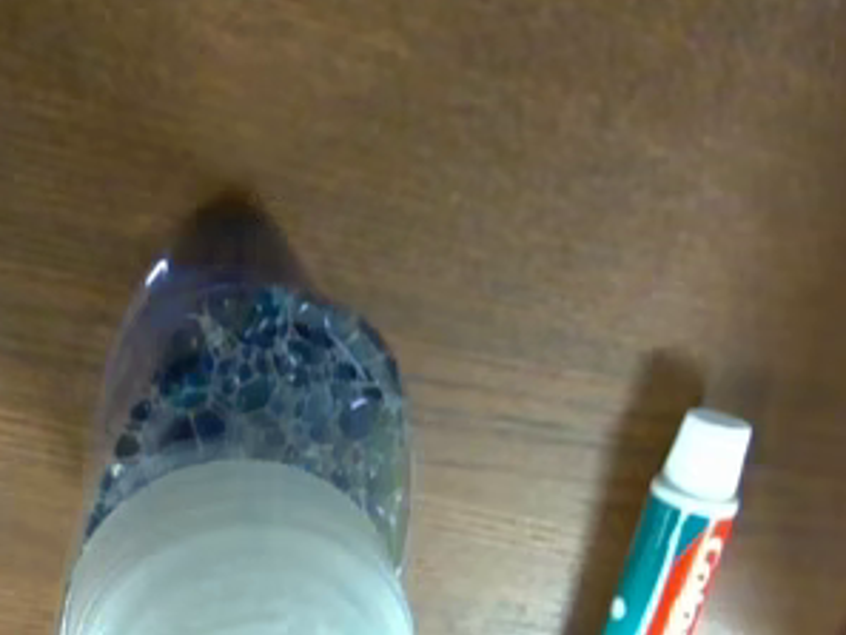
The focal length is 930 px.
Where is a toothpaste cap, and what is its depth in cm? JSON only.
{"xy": [702, 468], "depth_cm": 23.3}
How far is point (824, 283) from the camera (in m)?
0.238
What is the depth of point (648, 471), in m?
0.249
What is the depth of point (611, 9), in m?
0.209
